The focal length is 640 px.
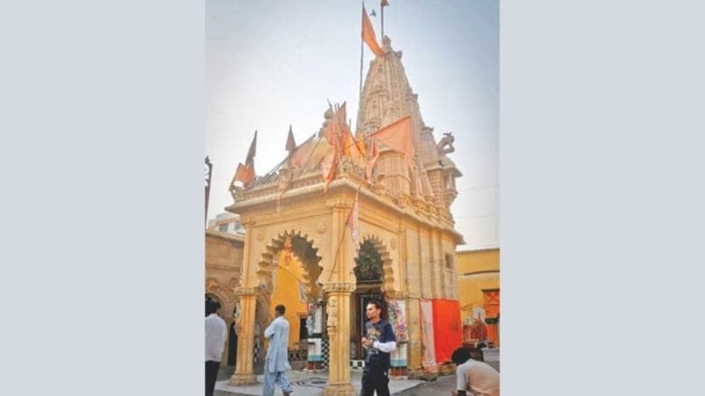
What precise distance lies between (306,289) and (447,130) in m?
2.32

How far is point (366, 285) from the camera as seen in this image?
6.85m

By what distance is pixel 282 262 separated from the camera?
7.19 meters

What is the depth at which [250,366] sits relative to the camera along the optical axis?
7.04 meters

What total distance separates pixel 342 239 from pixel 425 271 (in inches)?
40.1

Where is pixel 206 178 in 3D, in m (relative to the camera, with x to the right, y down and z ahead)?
(-1.66, -0.23, 7.31)

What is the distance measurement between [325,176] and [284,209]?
0.63 meters

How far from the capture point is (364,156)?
7.02 meters

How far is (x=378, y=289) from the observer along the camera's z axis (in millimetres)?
6883

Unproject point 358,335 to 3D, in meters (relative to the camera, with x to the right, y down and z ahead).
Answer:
(0.06, 1.44, 6.71)

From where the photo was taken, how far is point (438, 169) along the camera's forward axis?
23.1ft

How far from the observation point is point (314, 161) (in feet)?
23.1

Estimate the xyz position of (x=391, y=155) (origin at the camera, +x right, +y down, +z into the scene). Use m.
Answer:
(0.44, -0.46, 7.07)

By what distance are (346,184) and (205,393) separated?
2.78 m

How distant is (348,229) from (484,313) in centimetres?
169

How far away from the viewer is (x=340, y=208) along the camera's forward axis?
22.4 ft

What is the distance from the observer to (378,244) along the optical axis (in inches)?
274

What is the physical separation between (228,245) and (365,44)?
107 inches
